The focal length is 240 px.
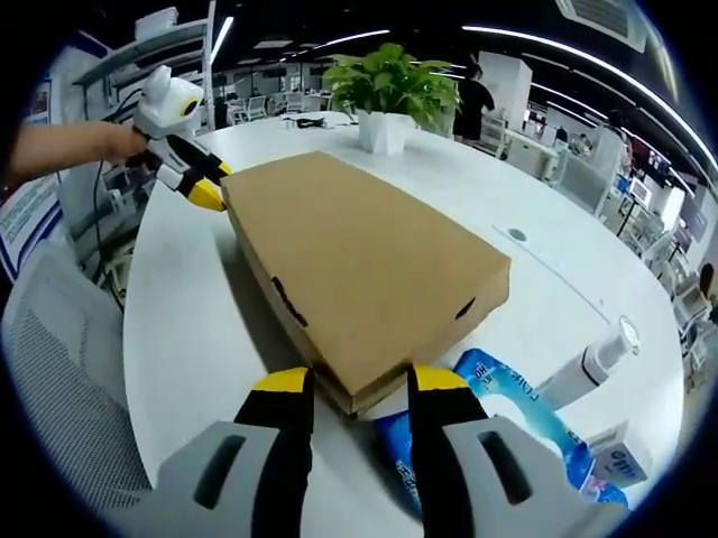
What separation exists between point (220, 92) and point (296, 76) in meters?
2.10

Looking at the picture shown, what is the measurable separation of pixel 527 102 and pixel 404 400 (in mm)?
6477

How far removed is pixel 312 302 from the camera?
4.82 inches

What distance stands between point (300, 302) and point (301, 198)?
0.388 ft

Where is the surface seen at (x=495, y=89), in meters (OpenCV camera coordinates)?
(2.941, -3.840, 3.448)

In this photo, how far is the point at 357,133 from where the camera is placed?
83.4 cm

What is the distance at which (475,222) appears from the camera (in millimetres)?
376

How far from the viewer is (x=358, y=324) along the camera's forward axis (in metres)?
0.11

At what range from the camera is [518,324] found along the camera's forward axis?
0.22 m

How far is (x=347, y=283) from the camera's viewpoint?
0.13 metres

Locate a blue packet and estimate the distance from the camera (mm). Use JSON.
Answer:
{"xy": [505, 409], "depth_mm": 122}

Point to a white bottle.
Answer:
(589, 364)

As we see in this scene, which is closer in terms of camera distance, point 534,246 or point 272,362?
point 272,362

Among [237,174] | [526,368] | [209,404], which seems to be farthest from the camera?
[237,174]

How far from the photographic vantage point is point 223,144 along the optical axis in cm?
79.7

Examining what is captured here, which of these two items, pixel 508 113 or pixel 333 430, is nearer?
pixel 333 430

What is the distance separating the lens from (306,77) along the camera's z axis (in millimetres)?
4844

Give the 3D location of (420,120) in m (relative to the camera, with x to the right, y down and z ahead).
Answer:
(0.155, -0.376, 0.519)

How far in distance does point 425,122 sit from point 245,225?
1.840 feet
